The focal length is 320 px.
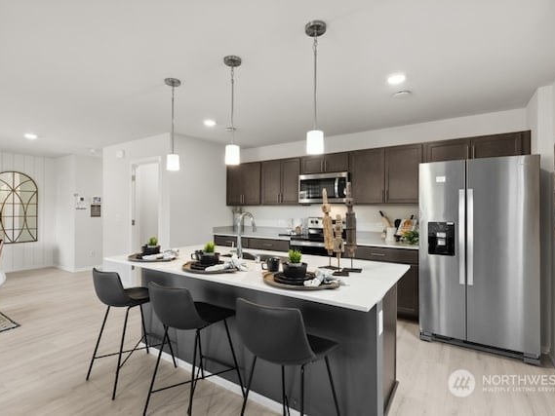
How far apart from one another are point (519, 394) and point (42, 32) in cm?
400

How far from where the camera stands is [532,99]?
3125mm

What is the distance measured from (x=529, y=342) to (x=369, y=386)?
1837 millimetres

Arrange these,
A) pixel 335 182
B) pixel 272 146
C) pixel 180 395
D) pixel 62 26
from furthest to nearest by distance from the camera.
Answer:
1. pixel 272 146
2. pixel 335 182
3. pixel 180 395
4. pixel 62 26

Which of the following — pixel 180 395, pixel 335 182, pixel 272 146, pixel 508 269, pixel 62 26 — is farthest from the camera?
pixel 272 146

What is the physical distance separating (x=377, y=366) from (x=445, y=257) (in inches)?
67.6

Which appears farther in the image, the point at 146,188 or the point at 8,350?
the point at 146,188

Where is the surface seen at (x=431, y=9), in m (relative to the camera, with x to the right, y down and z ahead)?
(0.84, -1.09, 1.76)

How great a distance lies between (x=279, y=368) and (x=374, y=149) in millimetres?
3032

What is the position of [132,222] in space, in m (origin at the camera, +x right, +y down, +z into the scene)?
(-2.30, 0.23, 4.98)

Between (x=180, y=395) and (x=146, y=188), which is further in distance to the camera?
(x=146, y=188)

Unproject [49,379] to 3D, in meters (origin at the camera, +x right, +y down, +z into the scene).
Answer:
(-1.76, 1.32, 2.42)

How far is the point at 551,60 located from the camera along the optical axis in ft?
7.79

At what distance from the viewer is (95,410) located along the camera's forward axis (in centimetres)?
205

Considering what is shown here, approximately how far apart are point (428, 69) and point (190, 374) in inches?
120

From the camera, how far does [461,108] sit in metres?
3.45

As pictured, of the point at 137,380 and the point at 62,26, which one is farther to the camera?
the point at 137,380

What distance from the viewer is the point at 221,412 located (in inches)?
80.3

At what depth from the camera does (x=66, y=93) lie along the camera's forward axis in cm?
296

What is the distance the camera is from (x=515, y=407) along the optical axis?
2.13 metres

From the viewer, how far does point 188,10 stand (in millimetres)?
1741

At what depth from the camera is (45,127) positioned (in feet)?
13.8

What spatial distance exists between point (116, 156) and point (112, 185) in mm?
494
